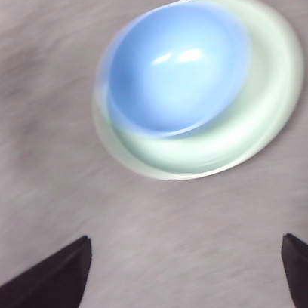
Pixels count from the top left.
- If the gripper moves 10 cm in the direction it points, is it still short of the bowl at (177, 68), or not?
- yep
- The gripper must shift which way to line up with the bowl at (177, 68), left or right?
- Left, as far as I can tell.
